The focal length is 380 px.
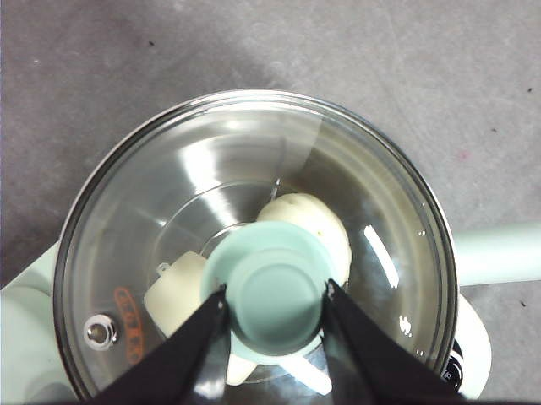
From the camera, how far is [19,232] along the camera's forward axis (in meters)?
0.281

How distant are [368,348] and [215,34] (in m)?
0.293

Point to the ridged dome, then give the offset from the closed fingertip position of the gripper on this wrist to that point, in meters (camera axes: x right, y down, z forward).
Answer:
(310,218), offset (0.014, -0.022, 0.052)

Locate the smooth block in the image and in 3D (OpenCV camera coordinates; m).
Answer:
(174, 294), at (-0.045, 0.041, 0.170)

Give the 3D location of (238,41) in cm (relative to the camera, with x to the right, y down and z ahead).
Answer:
(-3.1, -13.1, 31.3)

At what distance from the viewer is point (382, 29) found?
32.9 centimetres

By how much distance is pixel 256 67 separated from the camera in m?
0.313

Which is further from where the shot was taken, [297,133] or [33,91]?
[33,91]

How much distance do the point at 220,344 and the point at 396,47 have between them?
1.017ft

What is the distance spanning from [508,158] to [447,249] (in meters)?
0.224

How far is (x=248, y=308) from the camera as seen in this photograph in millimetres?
104

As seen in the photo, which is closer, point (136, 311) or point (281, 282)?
point (281, 282)

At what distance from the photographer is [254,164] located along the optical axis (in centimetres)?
17.2

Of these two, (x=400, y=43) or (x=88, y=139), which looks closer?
(x=88, y=139)

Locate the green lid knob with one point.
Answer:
[275, 274]

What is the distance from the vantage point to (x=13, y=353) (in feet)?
0.629

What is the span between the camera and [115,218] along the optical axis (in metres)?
0.156

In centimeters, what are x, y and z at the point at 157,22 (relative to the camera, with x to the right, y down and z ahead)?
(-9.4, -14.4, 30.6)

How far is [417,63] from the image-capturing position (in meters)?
0.330

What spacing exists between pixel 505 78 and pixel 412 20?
0.317ft
